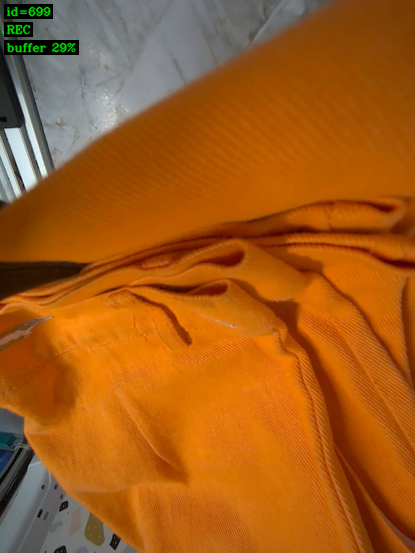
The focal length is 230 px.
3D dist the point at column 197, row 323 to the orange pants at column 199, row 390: 44 mm
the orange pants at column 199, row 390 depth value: 136 mm
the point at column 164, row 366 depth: 133 mm
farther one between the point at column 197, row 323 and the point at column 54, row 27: The point at column 54, row 27
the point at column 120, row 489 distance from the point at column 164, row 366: 91 mm
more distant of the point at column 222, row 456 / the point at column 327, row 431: The point at column 222, row 456
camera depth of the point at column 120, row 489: 159 mm
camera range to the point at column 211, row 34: 210 mm
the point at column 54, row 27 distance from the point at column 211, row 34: 158 mm
